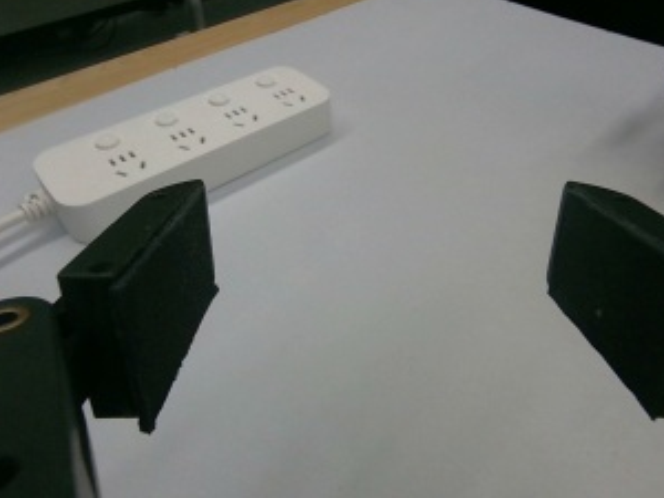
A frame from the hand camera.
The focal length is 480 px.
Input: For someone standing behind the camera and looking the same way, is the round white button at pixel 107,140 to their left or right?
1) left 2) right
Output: 1) left
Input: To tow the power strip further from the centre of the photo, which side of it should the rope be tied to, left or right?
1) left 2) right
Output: 1) left
